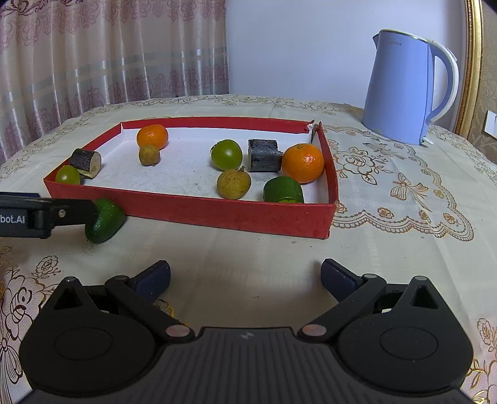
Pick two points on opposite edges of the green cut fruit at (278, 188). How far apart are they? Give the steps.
Real span ≈ 3.2 cm
Opposite edges: (263, 188), (302, 189)
Span in the image = √((302 - 263)² + (189 - 188)²) = 39 px
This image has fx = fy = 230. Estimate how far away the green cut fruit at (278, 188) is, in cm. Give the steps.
Distance = focal length × real span / span in the image = 230 × 3.2 / 39 = 18.9 cm
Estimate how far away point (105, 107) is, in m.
0.65
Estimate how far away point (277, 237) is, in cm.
18.4
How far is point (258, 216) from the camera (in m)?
0.17
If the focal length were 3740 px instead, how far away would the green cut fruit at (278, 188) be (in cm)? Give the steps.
Distance = focal length × real span / span in the image = 3740 × 3.2 / 39 = 306.9 cm
